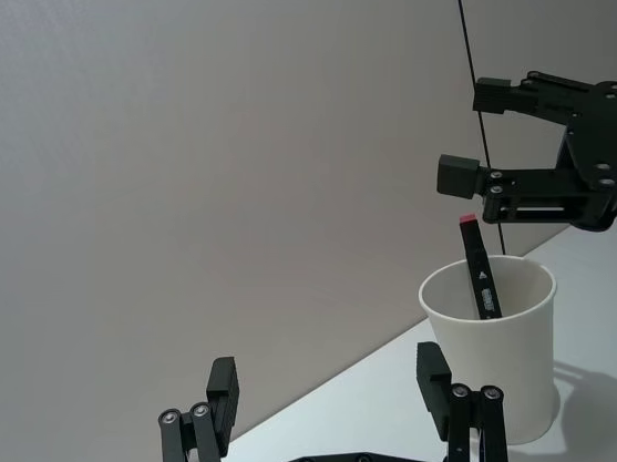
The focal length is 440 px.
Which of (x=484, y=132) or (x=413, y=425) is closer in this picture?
(x=413, y=425)

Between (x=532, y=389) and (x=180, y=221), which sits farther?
(x=180, y=221)

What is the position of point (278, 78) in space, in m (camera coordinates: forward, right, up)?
(0.363, -0.025, 0.128)

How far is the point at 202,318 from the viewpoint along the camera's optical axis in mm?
359

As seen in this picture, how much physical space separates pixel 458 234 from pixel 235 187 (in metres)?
0.262

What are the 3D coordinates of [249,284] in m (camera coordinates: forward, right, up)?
(0.375, -0.050, -0.045)

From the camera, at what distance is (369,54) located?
0.401m

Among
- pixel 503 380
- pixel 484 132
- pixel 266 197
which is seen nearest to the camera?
pixel 503 380

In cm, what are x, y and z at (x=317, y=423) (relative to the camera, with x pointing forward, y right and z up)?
(38.1, 0.8, -16.7)

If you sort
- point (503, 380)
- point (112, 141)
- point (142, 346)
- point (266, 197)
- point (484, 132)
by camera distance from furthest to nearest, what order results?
point (484, 132) → point (266, 197) → point (142, 346) → point (112, 141) → point (503, 380)

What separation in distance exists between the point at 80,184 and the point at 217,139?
105 mm

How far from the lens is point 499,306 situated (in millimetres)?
314

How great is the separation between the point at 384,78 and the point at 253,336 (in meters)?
0.268

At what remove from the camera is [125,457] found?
1.124ft

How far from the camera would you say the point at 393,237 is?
0.442m

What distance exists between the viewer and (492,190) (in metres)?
0.196

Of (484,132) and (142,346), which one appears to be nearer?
(142,346)

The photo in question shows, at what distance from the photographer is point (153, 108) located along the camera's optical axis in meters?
0.320

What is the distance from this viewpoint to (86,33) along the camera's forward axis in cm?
29.3

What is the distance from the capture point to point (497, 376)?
0.914 feet

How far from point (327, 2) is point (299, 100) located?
3.53 inches

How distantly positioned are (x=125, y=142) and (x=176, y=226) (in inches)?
2.85

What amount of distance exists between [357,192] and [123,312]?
226 millimetres
